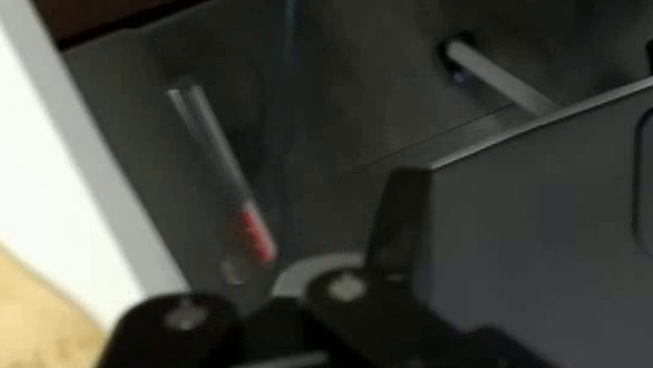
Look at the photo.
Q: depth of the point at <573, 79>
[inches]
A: 44.9 inches
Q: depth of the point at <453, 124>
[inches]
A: 46.2 inches
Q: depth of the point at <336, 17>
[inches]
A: 45.2 inches
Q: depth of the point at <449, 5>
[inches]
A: 44.4 inches
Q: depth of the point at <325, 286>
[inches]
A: 4.7 inches
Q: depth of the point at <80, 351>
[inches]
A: 17.2 inches
